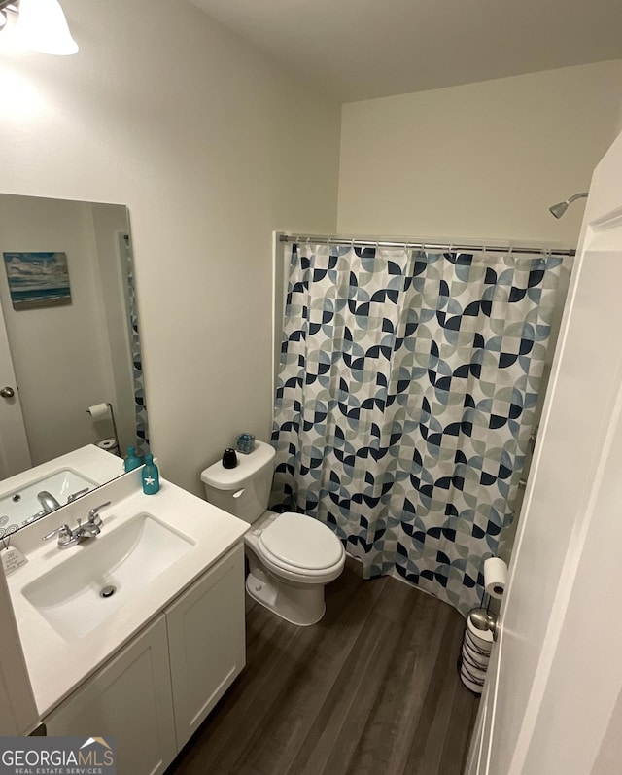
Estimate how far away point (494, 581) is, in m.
1.111
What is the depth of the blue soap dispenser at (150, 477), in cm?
164.7
